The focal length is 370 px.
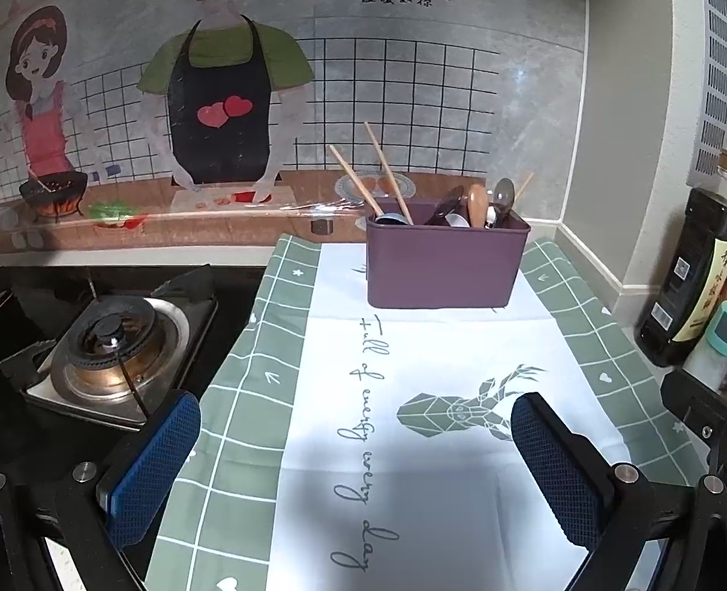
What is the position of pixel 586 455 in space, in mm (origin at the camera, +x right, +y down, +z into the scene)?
(53, 38, 70)

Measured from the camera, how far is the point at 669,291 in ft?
1.041

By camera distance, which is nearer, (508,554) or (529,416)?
(529,416)

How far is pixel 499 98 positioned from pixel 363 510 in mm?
516

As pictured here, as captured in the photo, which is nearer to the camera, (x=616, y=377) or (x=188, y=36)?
(x=616, y=377)

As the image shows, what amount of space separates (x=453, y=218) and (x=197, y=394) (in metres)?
0.348

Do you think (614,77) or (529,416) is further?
(614,77)

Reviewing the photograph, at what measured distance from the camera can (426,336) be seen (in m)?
0.393

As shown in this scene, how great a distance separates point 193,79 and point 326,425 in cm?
48.4

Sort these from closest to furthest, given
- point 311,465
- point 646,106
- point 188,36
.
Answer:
1. point 311,465
2. point 646,106
3. point 188,36

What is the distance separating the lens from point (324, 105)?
17.90 inches

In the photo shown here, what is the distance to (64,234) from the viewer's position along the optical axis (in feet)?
1.759

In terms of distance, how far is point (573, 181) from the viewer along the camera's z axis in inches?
19.65

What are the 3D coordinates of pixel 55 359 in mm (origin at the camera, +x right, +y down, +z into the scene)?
(-349, 77, 307)

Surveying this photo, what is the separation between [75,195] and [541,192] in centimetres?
81.1

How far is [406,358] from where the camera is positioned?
364mm

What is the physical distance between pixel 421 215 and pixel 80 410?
0.438 meters

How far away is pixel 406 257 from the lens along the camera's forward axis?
0.395 metres

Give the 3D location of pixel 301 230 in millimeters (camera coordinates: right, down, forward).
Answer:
(-94, -98, 546)

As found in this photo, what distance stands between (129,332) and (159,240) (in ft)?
0.901

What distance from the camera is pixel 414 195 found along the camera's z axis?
529 mm

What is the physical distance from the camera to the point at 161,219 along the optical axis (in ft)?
1.745

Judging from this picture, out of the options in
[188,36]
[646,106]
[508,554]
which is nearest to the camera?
[508,554]
